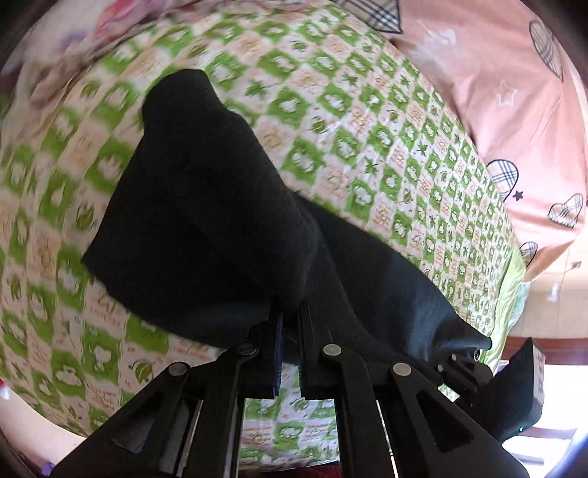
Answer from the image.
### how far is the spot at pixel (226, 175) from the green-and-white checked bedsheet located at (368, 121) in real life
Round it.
around 0.22 m

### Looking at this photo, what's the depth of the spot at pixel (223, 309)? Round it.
around 0.16 m

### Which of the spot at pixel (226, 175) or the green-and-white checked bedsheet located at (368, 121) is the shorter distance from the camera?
the spot at pixel (226, 175)

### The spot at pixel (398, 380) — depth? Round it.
around 0.06 m

